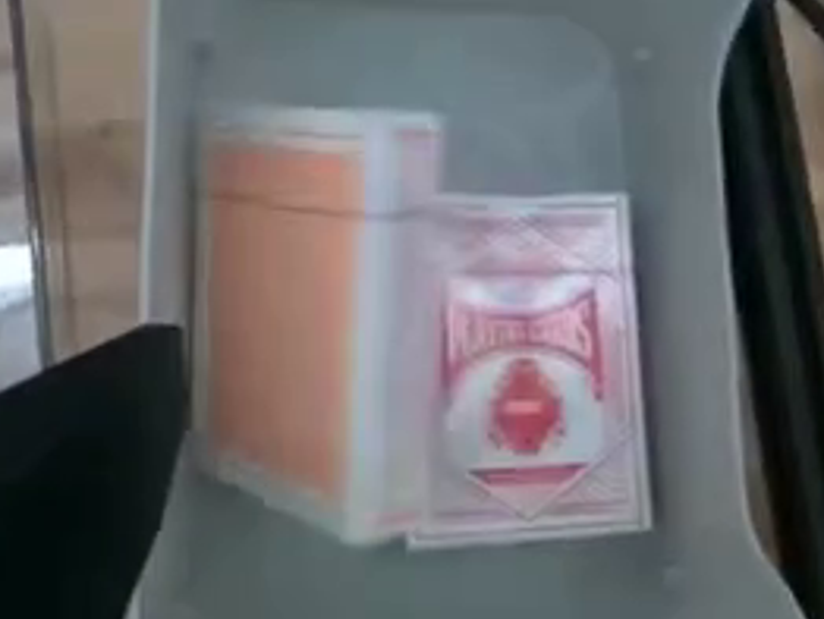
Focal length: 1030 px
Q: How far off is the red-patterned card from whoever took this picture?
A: Roughly 258 mm
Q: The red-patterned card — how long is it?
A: Roughly 85 mm
